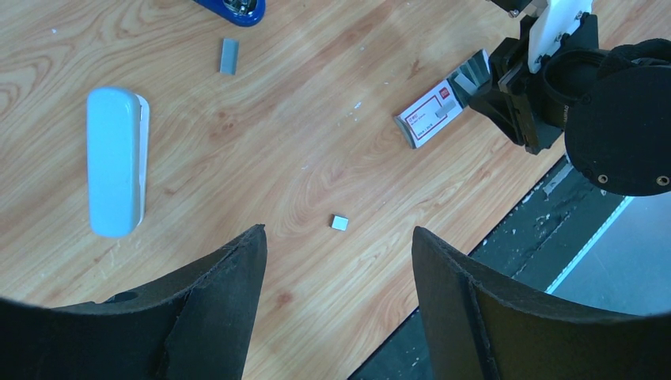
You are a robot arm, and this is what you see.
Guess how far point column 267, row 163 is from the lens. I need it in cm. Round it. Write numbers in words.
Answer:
thirty-one centimetres
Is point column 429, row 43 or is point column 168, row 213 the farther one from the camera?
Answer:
point column 429, row 43
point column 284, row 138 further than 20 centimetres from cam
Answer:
yes
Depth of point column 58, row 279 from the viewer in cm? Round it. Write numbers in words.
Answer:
twenty-six centimetres
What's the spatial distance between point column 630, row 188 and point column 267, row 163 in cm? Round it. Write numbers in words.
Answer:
twenty-five centimetres
